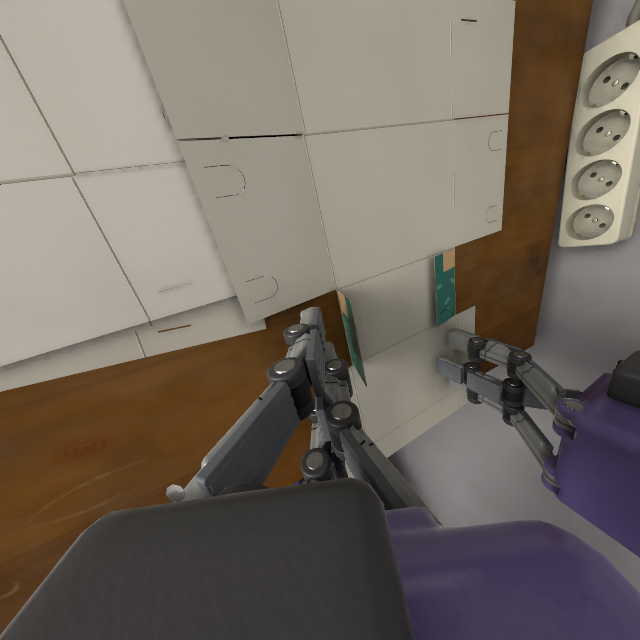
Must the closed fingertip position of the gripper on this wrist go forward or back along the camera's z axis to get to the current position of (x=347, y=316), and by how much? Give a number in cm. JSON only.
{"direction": "forward", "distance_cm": 2.1}

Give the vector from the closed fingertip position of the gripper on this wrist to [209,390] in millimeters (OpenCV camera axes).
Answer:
(-82, 20, 9)

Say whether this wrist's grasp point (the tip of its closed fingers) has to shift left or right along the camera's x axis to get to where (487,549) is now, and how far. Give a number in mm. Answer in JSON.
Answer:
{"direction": "right", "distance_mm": 20}

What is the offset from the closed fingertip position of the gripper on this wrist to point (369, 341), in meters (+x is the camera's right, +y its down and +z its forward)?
(0.043, -0.011, 0.058)

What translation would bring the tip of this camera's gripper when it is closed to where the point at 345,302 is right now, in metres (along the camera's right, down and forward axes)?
(0.016, -0.044, 0.014)

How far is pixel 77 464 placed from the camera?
139 millimetres

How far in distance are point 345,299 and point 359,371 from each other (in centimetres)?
6.5

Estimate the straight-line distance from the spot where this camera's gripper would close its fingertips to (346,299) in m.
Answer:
0.049

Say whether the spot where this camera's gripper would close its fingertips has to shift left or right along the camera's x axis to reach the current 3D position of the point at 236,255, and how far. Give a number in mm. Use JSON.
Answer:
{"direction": "left", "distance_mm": 54}

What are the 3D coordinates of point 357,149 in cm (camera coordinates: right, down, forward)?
(2.7, -12.1, 16.0)

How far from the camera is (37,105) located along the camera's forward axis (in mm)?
95

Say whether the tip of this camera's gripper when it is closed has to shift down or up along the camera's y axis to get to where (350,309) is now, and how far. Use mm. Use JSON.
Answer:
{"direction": "up", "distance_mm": 38}

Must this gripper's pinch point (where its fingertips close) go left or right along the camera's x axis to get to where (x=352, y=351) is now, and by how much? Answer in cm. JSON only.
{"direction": "right", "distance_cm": 2.5}

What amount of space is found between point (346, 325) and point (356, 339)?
26 mm

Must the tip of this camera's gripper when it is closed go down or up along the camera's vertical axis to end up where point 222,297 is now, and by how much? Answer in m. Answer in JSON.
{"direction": "up", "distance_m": 0.045}

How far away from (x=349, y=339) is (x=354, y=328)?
33 mm

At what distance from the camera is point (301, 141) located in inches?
5.65

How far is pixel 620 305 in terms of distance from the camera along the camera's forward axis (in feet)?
0.958

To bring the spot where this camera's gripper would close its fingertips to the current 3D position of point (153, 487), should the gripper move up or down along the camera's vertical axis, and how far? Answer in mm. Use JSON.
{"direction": "down", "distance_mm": 90}

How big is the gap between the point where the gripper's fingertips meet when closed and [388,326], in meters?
0.092
